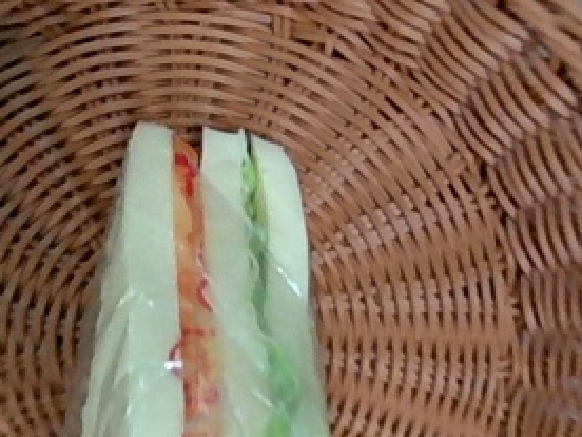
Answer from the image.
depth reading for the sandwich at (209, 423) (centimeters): 21
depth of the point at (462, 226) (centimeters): 27
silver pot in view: false
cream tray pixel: no cream tray visible
